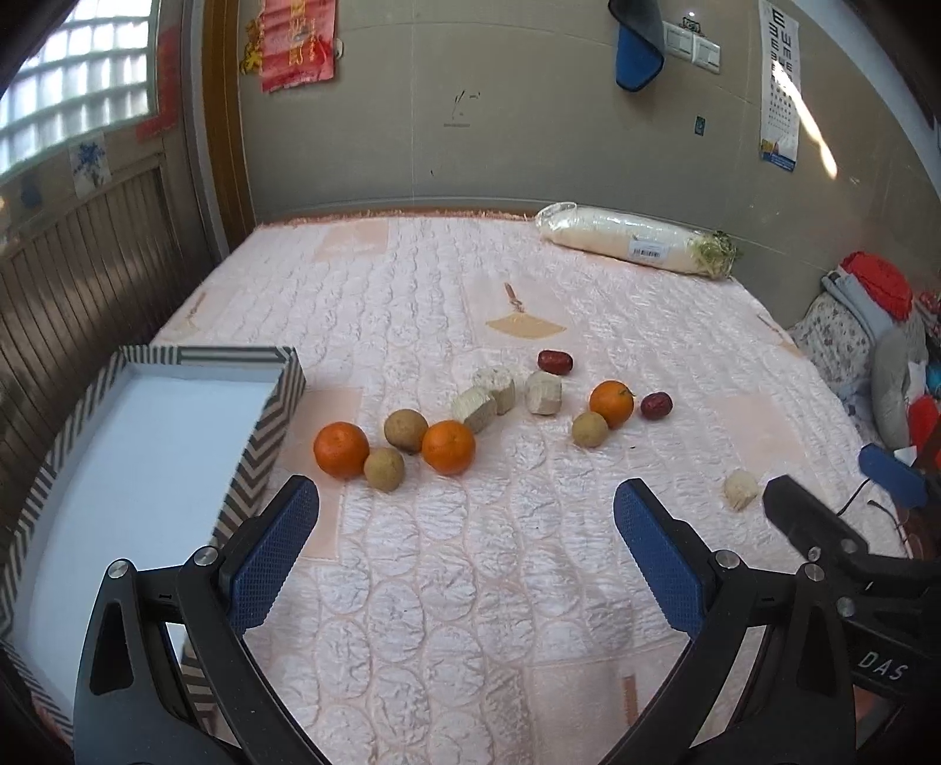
**distance from camera to the red date?
a: 16.3 cm
b: 25.1 cm**
b

**distance from camera to the brown round fruit?
a: 35.6 cm
b: 19.8 cm**
b

**distance from camera to the quilted pink bed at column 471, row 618?
a: 15.5 cm
b: 7.1 cm**
a

**distance from camera to the orange?
a: 5.7 cm
b: 19.9 cm
c: 10.7 cm**
b

